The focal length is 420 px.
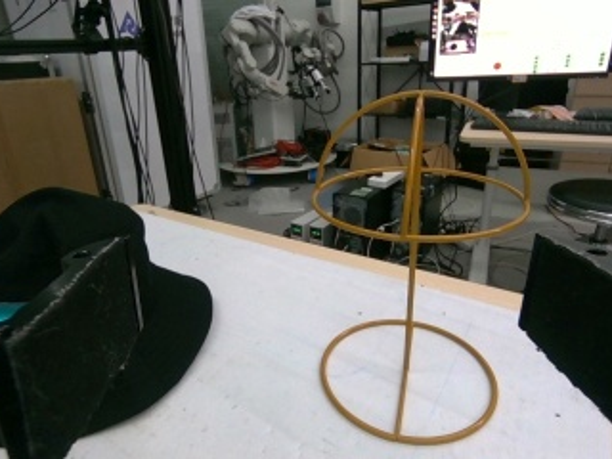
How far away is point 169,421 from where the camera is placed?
350 millimetres

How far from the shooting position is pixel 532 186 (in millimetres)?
1822

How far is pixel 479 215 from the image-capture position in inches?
98.95

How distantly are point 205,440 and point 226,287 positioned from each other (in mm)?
241

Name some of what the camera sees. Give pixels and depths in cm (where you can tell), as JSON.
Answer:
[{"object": "hat", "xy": [43, 238], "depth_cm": 35.2}, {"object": "stand", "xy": [415, 190]}]

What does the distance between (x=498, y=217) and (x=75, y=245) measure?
2381 millimetres

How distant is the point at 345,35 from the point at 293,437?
141.48 inches

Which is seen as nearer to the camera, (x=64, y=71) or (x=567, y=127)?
(x=567, y=127)

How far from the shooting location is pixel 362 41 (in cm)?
339.2

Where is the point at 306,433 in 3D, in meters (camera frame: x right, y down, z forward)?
(0.000, 0.166, 0.338)

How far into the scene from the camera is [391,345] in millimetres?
436

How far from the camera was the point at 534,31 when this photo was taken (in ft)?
4.989

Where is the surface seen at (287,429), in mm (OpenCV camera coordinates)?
(-16, 165, 343)

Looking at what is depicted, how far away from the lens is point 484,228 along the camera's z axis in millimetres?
1883

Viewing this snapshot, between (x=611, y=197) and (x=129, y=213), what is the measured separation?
54.22 inches

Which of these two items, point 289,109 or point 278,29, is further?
point 289,109

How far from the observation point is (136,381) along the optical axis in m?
0.367

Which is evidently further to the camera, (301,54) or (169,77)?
(301,54)
